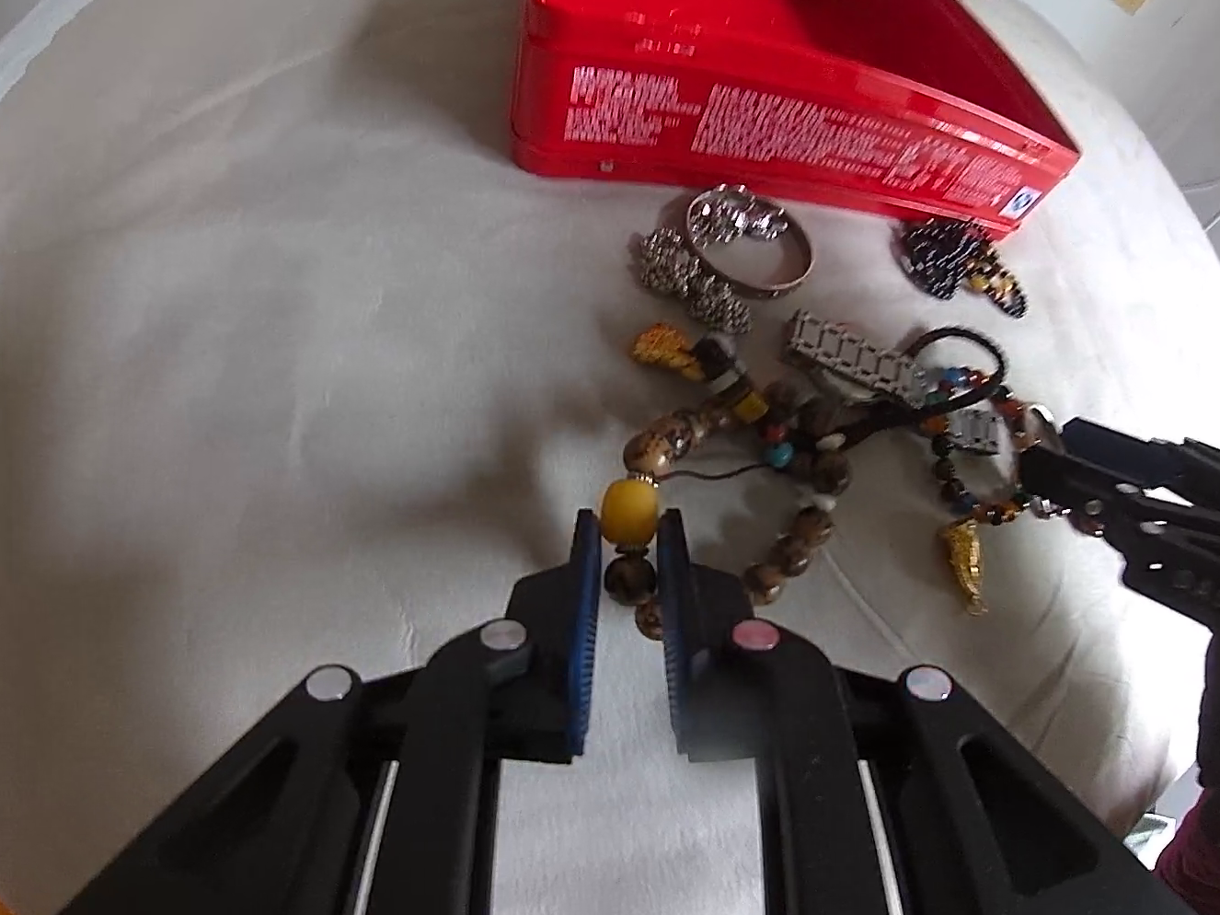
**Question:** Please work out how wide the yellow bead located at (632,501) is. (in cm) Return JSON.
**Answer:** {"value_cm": 1.2}

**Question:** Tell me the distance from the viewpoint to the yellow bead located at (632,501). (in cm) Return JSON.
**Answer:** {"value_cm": 11.9}

